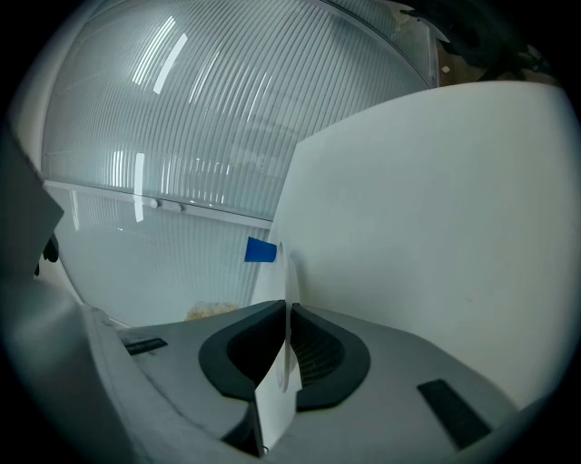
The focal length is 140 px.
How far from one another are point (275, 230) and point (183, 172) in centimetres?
37.2

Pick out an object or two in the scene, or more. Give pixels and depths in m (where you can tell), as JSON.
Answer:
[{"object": "blue cup", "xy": [260, 250], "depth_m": 0.323}, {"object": "plate", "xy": [287, 322]}]

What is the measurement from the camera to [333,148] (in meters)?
0.184

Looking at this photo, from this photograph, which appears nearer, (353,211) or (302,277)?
(353,211)

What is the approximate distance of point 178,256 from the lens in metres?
0.473

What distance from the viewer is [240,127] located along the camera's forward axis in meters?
0.362

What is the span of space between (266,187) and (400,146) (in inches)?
17.13

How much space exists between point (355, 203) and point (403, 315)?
10.6 cm

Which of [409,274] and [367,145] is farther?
[367,145]

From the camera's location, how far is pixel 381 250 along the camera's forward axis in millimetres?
96

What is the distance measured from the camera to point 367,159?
12.1 centimetres

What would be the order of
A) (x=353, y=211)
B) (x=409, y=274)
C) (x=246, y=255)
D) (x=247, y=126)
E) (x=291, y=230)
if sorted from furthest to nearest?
1. (x=247, y=126)
2. (x=246, y=255)
3. (x=291, y=230)
4. (x=353, y=211)
5. (x=409, y=274)

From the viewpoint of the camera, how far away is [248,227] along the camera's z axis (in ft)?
1.672

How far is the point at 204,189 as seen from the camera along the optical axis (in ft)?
1.361

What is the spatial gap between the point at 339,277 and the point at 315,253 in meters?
0.056

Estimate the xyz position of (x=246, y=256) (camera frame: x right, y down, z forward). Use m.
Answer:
(-0.106, 0.060, 0.306)

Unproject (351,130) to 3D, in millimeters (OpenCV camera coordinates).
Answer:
(79, -133, 148)

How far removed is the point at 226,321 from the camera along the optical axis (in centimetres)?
6.4
